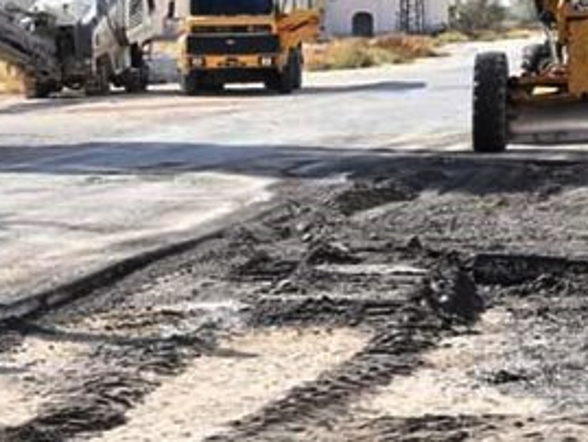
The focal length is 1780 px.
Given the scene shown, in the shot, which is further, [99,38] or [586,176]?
[99,38]

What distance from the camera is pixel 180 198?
1625 centimetres

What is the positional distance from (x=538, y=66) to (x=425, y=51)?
49.7 metres

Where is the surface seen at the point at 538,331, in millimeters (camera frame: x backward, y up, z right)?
(-9413, -578, 1281)

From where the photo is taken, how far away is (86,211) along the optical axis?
50.0ft

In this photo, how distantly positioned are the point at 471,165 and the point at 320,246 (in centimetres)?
673

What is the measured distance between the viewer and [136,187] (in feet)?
57.1

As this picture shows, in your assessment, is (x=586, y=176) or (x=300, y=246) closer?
(x=300, y=246)

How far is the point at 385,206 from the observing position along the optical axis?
15.3m

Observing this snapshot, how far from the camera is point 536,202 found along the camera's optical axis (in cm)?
1537

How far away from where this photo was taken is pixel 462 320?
983 centimetres

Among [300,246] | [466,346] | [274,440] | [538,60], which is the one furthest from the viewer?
[538,60]

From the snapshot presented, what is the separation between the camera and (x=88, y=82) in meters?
41.3

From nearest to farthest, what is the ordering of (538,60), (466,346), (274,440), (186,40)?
(274,440)
(466,346)
(538,60)
(186,40)

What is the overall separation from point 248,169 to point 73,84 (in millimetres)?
22889

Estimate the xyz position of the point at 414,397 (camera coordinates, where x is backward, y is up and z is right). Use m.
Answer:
(-7.81, -0.77, 0.52)

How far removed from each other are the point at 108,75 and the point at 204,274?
31.5m

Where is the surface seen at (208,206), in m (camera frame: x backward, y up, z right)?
(-15.47, 0.12, -0.74)

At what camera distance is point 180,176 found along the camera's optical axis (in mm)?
18443

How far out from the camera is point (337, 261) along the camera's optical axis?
11671 millimetres

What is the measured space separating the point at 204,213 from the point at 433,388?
714cm

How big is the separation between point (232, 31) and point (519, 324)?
30.0m

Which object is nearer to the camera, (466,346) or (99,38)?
(466,346)
